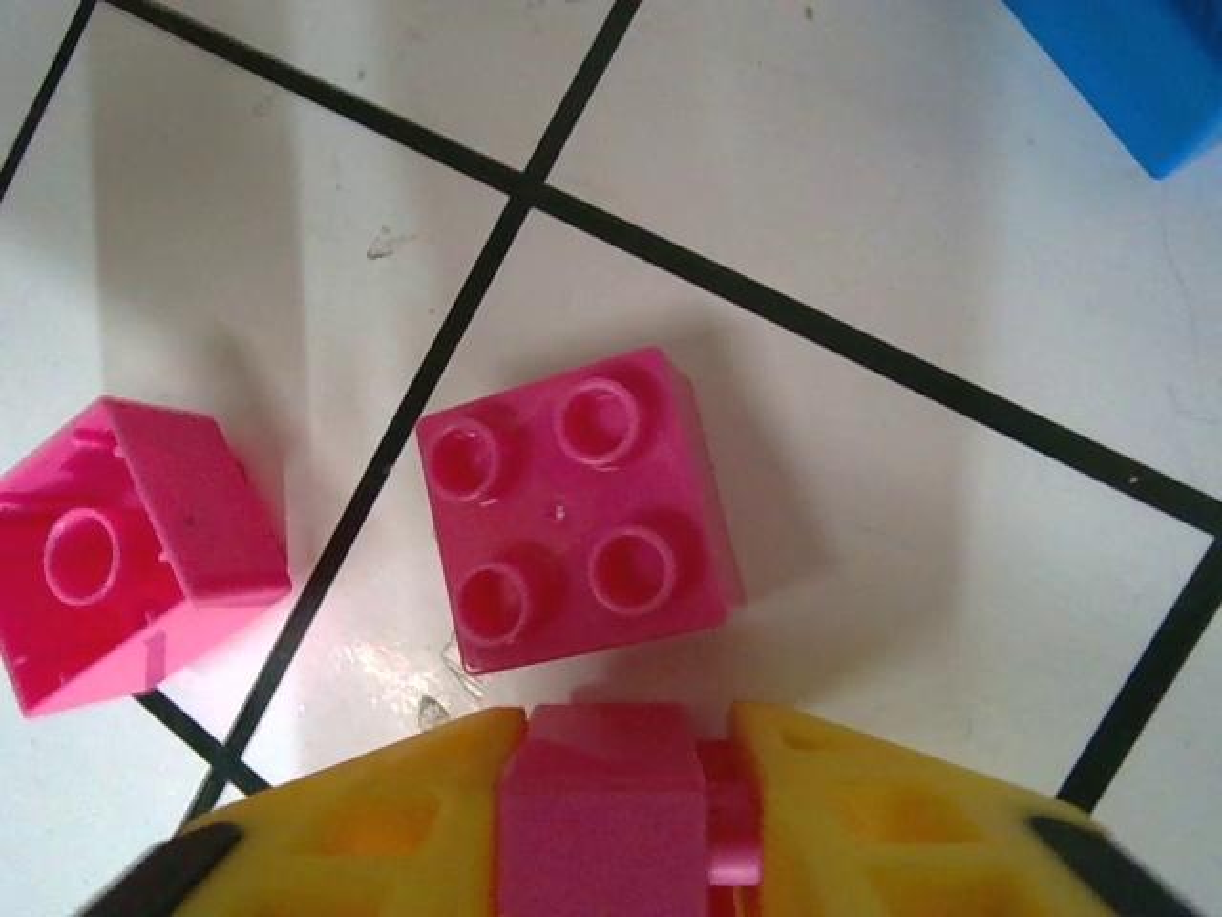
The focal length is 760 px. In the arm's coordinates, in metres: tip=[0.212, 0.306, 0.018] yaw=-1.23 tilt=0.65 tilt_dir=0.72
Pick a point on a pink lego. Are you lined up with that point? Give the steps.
Pink lego: at (142, 553)
Where the gripper would land if it went straight down: (627, 745)
Gap right in the image ≈ -0.064 m
Gap up in the image ≈ 0.025 m
Image right, in the arm's axes = (cos(yaw), sin(yaw)) = (cos(-1.23), sin(-1.23)) = (0.334, -0.942)
Image up, in the arm's axes = (-sin(yaw), cos(yaw)) = (0.942, 0.334)
Move = gap right * image right + gap up * image up = -0.064 * (0.334, -0.942) + 0.025 * (0.942, 0.334) = (0.002, 0.069) m
Goal = tip + move = (0.212, 0.306) + (0.002, 0.069) = (0.214, 0.375) m
Length of the move = sqrt(0.002^2 + 0.069^2) = 0.069 m
Lined up (within 0.02 m)? 0.069 >= 0.02, so no
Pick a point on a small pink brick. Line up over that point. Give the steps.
Small pink brick: at (600, 791)
Where the gripper would land if it went straight down: (627, 745)
Gap right in the image ≈ 0.005 m, ignoring height (the point only appears left of the landing spot because of the viewpoint)
Gap up in the image ≈ 0.002 m
Image right, in the arm's axes = (cos(yaw), sin(yaw)) = (cos(-1.23), sin(-1.23)) = (0.334, -0.942)
Image up, in the arm's axes = (-sin(yaw), cos(yaw)) = (0.942, 0.334)
Move = gap right * image right + gap up * image up = 0.005 * (0.334, -0.942) + 0.002 * (0.942, 0.334) = (0.004, -0.004) m
Goal = tip + move = (0.212, 0.306) + (0.004, -0.004) = (0.216, 0.302) m
Length of the move = sqrt(0.004^2 + (-0.004)^2) = 0.006 m
Already lined up (within 0.02 m)? 0.006 < 0.02, so yes
